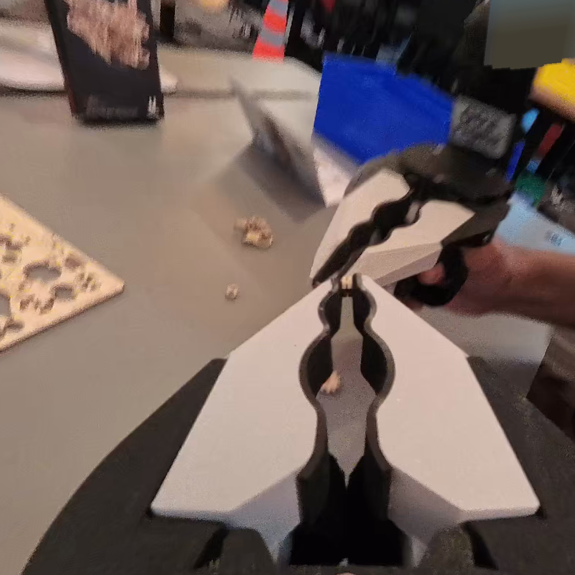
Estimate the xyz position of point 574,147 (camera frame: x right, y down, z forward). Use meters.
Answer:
(2.207, -1.053, 2.834)

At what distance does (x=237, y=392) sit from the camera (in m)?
0.087

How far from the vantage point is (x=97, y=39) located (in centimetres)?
45.6

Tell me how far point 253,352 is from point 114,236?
0.956ft

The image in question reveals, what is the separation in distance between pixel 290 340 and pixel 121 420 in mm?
173

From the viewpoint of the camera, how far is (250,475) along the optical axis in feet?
0.224

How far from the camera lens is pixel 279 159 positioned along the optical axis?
0.553 metres

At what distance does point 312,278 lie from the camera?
19.2cm

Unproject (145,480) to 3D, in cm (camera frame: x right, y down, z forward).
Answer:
(-2.4, 3.4, 7.0)

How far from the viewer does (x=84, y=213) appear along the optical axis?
1.214ft

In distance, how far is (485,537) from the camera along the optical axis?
5.3 centimetres

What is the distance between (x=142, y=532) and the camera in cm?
6.2

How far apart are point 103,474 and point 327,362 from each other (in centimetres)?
5.4

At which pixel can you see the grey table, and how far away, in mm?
[32,440], 220 mm

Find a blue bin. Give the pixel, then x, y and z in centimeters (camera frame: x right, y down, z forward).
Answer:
(370, 106), at (12.4, -25.0, 57.8)
